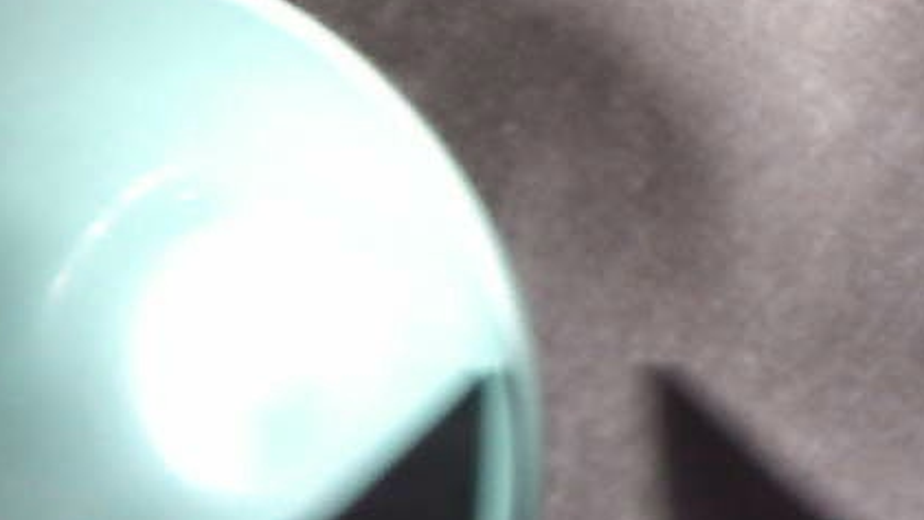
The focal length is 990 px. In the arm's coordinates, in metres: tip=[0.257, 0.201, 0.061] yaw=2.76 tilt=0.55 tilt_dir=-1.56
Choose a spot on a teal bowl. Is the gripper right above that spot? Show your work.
Teal bowl: at (178, 273)
Spot straight below the gripper: (623, 377)
Offset right in the picture ≈ -0.070 m
Offset up in the picture ≈ 0.015 m
Picture right, in the arm's axes = (cos(yaw), sin(yaw)) = (cos(2.76), sin(2.76)) = (-0.928, 0.372)
Picture up, in the arm's axes = (-sin(yaw), cos(yaw)) = (-0.372, -0.928)
Move = offset right * picture right + offset up * picture up = -0.070 * (-0.928, 0.372) + 0.015 * (-0.372, -0.928) = (0.059, -0.040) m
Goal = tip + move = (0.257, 0.201) + (0.059, -0.040) = (0.316, 0.161) m
Length of the move = sqrt(0.059^2 + (-0.040)^2) = 0.071 m
Lined up (within 0.02 m)? 0.071 >= 0.02, so no
